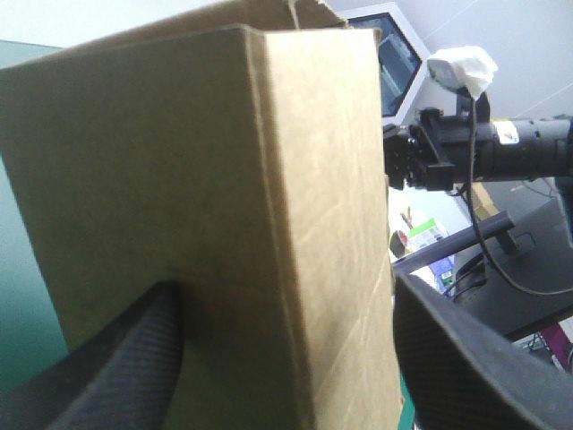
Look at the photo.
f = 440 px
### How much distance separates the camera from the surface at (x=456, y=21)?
126.8 inches

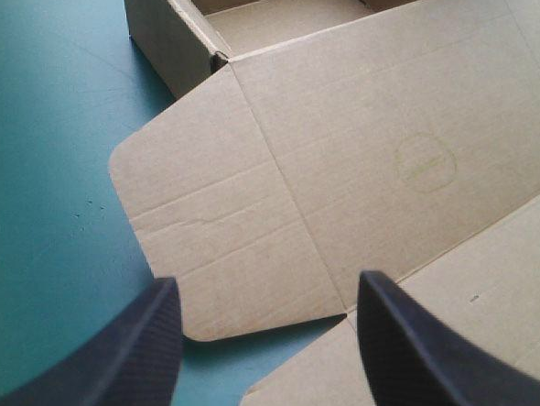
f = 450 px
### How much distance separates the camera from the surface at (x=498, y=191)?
13.0 inches

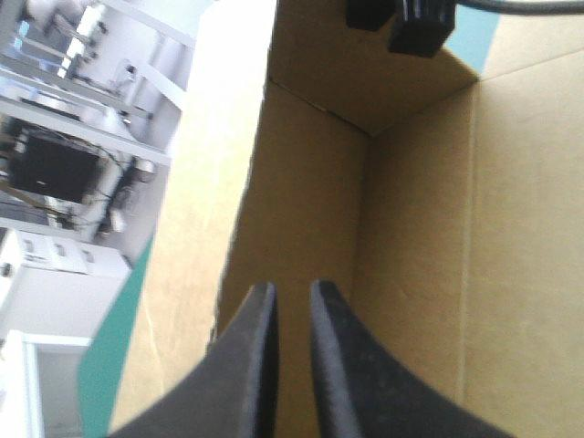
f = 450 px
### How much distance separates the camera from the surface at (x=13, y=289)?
81.9 inches

